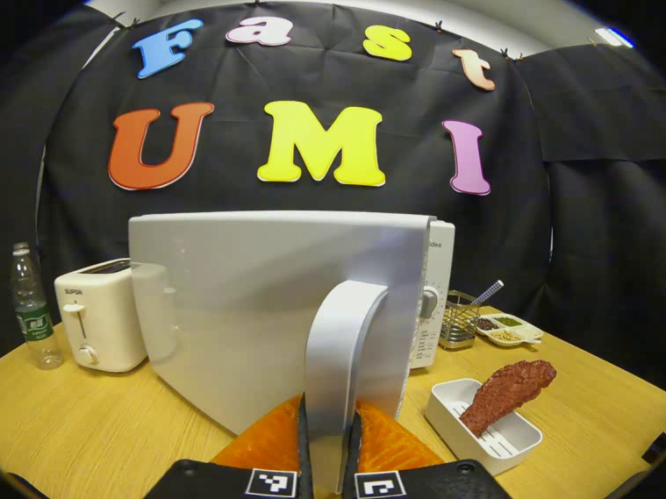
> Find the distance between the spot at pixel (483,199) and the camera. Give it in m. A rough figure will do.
0.87 meters.
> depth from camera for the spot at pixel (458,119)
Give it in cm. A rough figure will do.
Roughly 85 centimeters from the viewpoint.
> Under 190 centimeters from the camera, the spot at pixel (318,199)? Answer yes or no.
Yes.
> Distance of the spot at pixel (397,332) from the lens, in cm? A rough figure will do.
Maybe 11 centimeters.
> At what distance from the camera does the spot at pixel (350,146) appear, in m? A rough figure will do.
About 0.78 meters.
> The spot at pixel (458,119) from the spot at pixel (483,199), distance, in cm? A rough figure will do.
35 centimeters
